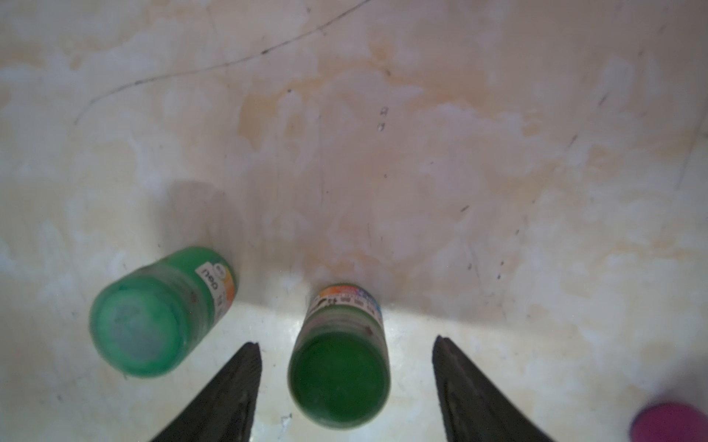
### I'd like to know the distance between the lid at pixel (337, 376) and the green jar at pixel (156, 312).
A. 5.9 centimetres B. 21.8 centimetres C. 14.1 centimetres D. 9.1 centimetres
A. 5.9 centimetres

### Tell me the width of the green jar at pixel (156, 312) in the real world.
A. 1.7 centimetres B. 3.0 centimetres
B. 3.0 centimetres

